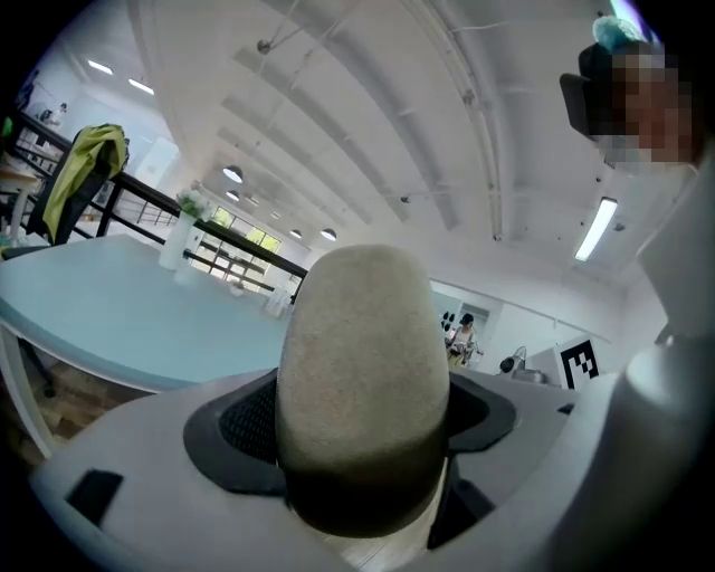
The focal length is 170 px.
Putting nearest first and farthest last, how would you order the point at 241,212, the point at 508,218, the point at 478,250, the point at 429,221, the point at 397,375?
the point at 397,375, the point at 508,218, the point at 478,250, the point at 429,221, the point at 241,212

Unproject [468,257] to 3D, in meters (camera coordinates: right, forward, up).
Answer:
(2.472, 3.388, 0.640)

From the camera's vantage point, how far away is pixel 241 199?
532.1cm

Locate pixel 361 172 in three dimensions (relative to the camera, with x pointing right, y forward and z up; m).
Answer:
(0.061, 3.558, 2.688)

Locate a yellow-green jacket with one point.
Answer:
(89,155)

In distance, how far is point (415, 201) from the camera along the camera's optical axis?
3736mm

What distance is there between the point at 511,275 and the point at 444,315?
8.614 feet

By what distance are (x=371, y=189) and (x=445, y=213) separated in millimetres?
1967

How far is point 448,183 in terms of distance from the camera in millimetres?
2725

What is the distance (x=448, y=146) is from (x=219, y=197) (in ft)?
24.070

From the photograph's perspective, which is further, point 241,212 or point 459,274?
point 241,212

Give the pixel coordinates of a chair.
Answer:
(72, 210)

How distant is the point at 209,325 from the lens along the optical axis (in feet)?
1.225

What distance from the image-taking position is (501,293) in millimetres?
2714

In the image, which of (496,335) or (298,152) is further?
(298,152)

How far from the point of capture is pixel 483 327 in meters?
4.196

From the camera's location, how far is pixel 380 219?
5323 mm

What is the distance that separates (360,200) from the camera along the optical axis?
4.732 m

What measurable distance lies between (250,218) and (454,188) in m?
7.053
